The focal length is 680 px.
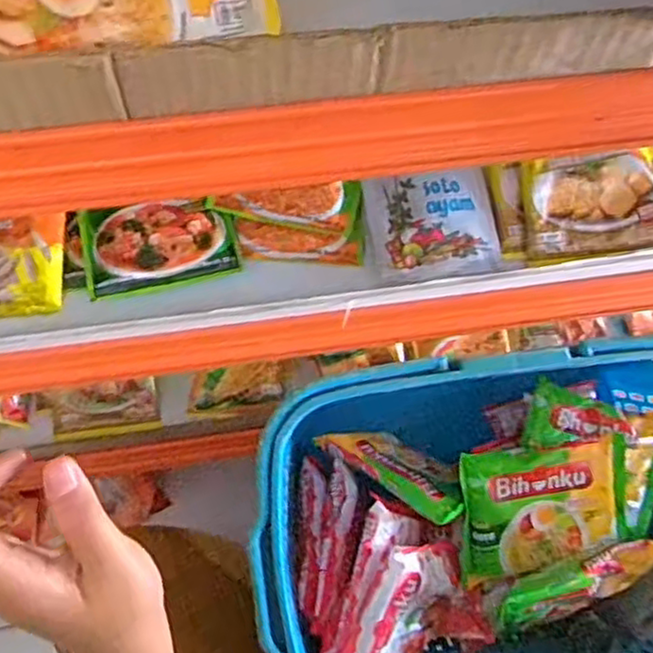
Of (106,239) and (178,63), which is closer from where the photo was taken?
(178,63)

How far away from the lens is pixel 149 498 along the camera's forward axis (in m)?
0.993

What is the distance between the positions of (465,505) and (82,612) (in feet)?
1.126

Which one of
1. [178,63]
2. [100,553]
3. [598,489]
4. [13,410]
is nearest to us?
[178,63]

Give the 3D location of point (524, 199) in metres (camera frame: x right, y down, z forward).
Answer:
(0.140, -0.090, 0.480)

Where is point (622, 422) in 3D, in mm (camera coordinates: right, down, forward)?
(261, 85, 598)

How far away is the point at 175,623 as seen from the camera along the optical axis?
2.043 feet

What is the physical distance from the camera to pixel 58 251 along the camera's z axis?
45.8 centimetres

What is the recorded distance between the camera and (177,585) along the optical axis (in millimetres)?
630

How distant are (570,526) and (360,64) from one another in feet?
1.462

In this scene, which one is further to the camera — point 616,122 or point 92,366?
point 92,366

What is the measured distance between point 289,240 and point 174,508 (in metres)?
0.666

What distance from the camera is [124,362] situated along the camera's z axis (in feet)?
1.512

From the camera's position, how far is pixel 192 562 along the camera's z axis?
642mm

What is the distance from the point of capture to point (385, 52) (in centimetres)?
26.2

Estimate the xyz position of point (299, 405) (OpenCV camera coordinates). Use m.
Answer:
(-0.019, 0.055, 0.476)

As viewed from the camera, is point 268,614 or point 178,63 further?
point 268,614

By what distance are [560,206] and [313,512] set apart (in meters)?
0.322

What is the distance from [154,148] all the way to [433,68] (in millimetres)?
121

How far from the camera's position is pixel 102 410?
2.197 ft

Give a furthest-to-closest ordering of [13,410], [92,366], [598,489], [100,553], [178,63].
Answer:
1. [13,410]
2. [598,489]
3. [92,366]
4. [100,553]
5. [178,63]

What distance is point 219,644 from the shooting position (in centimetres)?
63.2

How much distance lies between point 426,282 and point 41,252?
10.24 inches
